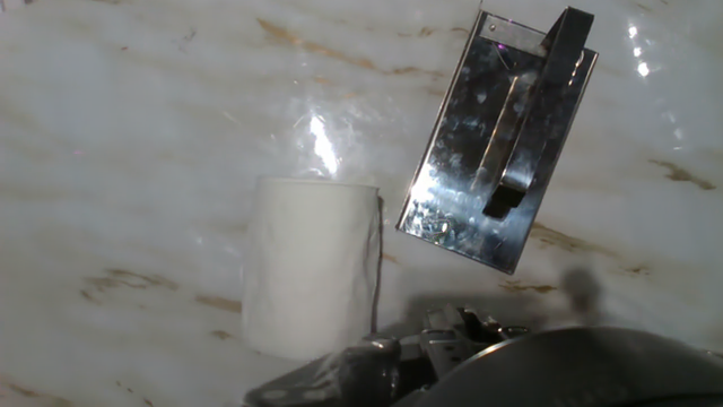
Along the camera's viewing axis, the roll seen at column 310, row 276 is 312 mm out.
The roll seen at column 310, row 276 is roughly 88 mm across.
